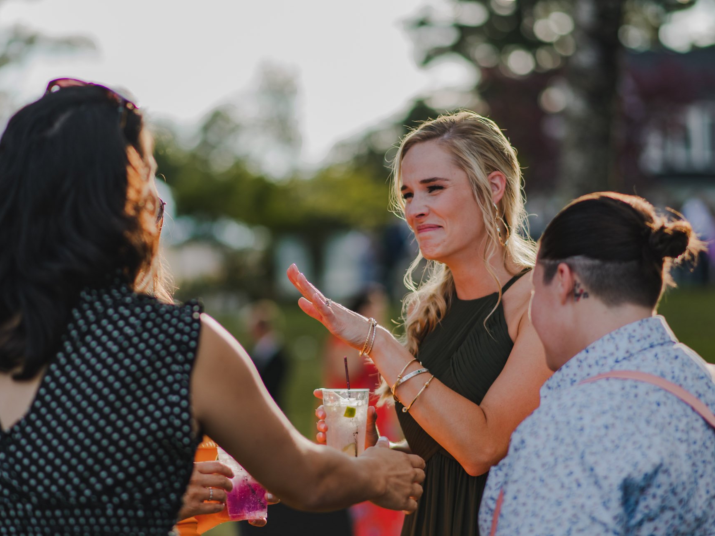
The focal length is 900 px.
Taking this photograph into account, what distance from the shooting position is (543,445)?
5.86 feet

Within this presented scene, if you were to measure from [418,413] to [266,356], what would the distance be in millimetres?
7956

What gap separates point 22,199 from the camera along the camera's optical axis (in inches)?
66.4

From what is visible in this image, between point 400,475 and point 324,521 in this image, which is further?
point 324,521

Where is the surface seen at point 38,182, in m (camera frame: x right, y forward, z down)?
(-0.59, 1.68, -0.16)

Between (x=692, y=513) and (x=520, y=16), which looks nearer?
(x=692, y=513)

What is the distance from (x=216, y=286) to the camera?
2560 cm

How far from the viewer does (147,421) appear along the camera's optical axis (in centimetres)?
167

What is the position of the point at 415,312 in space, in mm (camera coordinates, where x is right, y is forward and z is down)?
(204, 3170, 157)

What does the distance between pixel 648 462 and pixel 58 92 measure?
1.36 meters

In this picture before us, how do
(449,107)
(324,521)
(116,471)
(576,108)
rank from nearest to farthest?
(116,471) < (324,521) < (576,108) < (449,107)

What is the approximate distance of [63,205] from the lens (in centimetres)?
169

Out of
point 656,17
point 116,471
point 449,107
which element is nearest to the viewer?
point 116,471

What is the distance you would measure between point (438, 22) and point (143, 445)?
12.3m

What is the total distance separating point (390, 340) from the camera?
2.64 meters

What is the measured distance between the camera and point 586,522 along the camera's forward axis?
5.60 ft

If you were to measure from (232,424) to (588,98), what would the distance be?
20.5 ft

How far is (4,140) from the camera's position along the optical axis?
5.74 ft

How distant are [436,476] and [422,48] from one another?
12.8 metres

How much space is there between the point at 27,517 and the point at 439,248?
159cm

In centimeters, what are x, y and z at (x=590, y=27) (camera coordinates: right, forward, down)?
(186, 724, -192)

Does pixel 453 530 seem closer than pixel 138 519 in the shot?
No

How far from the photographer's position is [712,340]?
15.4m
